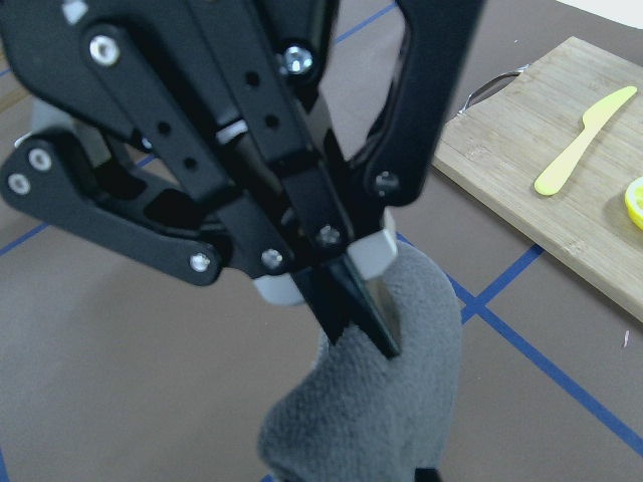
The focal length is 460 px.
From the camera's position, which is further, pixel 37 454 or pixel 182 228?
pixel 37 454

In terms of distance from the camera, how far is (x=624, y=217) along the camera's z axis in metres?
0.394

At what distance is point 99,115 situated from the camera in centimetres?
11.4

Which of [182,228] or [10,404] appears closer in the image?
[182,228]

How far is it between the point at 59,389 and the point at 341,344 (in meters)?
0.377

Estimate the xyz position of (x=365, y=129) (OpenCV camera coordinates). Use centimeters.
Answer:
(4.9, -12.7, 53.4)

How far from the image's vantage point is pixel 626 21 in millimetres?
556

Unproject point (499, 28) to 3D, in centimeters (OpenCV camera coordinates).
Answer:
(22.6, -26.9, 59.2)

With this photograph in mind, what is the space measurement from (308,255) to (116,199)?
0.191 ft

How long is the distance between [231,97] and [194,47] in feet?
0.044

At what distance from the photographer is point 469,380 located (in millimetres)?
358

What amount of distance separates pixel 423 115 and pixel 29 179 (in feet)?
0.344

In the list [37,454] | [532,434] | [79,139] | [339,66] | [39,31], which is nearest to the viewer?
[39,31]

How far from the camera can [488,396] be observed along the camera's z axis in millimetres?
349

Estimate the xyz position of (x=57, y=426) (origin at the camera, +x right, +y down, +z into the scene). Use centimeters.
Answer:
(-23.1, 16.3, 40.3)

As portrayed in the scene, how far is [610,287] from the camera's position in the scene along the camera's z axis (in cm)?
36.6

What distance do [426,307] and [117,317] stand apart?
37.7 centimetres

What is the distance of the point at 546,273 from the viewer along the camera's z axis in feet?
1.296

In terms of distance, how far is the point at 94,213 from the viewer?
0.131m

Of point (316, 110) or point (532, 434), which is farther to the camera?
point (532, 434)

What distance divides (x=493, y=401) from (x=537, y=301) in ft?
0.303

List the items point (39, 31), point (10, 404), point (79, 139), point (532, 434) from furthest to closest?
point (10, 404), point (532, 434), point (79, 139), point (39, 31)

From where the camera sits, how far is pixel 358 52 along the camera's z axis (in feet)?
2.029
